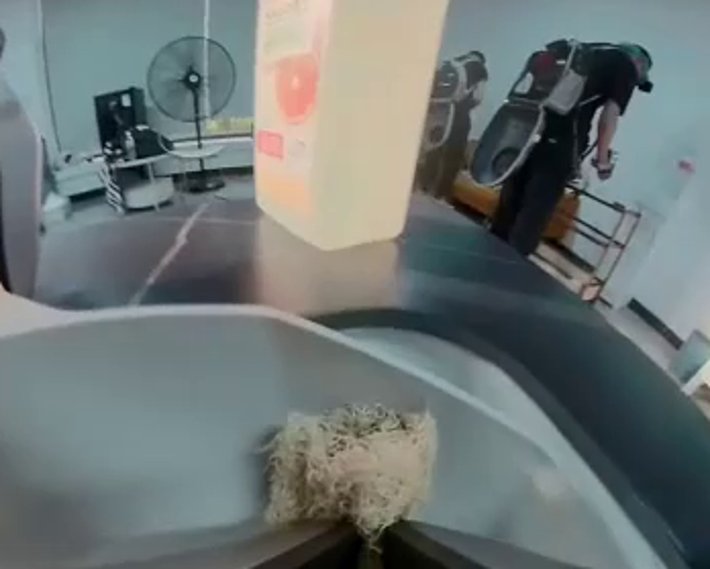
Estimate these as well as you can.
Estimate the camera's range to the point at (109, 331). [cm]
8.9
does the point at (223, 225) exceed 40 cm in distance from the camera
no
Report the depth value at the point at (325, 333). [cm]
10.8
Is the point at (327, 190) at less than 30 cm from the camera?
yes
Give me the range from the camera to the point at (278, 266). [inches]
6.5
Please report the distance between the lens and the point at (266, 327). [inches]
4.2
